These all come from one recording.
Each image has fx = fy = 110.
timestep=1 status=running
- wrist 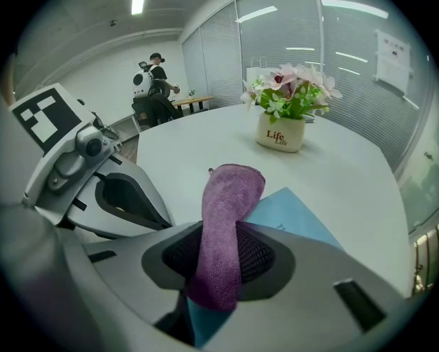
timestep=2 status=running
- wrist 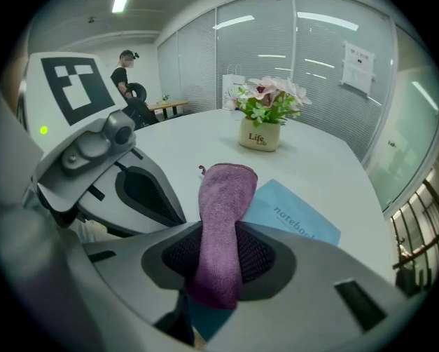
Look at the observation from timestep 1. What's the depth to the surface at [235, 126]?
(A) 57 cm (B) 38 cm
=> (B) 38 cm
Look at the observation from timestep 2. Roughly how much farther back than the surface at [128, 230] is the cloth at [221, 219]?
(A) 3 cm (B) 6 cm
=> (A) 3 cm
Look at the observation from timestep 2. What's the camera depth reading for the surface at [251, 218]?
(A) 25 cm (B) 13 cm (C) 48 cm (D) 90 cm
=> (B) 13 cm
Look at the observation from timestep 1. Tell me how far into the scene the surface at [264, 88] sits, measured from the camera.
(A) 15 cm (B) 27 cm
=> (A) 15 cm
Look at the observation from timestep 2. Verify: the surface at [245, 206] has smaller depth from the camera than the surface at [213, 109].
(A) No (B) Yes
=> (B) Yes
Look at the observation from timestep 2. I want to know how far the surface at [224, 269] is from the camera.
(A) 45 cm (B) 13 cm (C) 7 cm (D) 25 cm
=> (C) 7 cm
